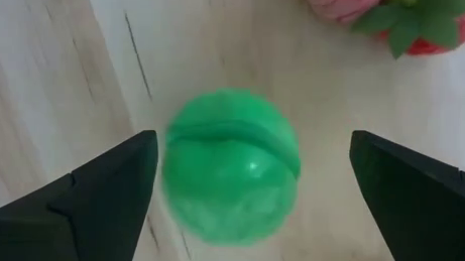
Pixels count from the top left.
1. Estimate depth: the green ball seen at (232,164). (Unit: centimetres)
Close to 10.1 centimetres.
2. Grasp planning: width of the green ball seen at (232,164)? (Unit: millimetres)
Probably around 46 millimetres.
